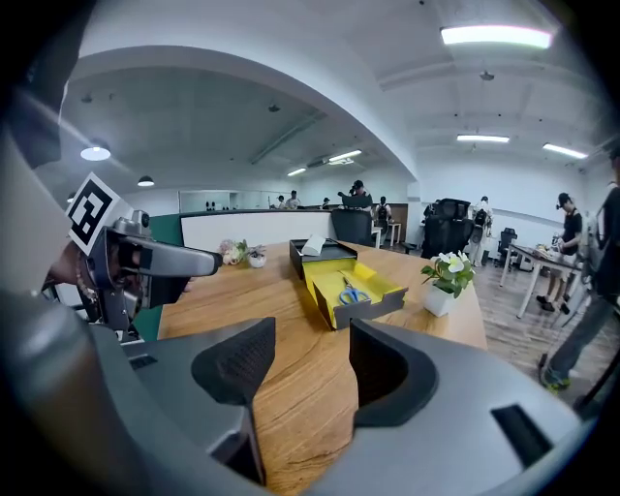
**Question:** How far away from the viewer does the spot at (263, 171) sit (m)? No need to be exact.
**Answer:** 5.95m

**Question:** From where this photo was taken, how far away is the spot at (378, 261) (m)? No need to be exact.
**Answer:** 0.63m

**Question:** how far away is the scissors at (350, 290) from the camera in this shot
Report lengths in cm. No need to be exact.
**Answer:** 37cm

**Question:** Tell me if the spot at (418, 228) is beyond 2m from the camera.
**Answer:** yes

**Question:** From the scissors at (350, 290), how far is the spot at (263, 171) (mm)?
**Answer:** 6967mm

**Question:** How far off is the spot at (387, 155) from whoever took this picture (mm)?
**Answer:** 2319mm

